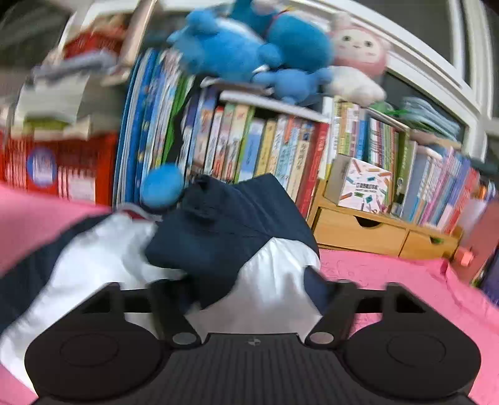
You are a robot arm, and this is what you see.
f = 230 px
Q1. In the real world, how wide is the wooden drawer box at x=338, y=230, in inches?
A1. 2.6 inches

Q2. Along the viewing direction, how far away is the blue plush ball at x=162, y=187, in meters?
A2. 0.325 meters

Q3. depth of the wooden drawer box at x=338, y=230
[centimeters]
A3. 41.4 centimeters

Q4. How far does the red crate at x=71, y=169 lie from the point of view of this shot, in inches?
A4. 12.4 inches

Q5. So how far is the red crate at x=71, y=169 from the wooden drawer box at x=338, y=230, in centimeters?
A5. 50.2 centimeters

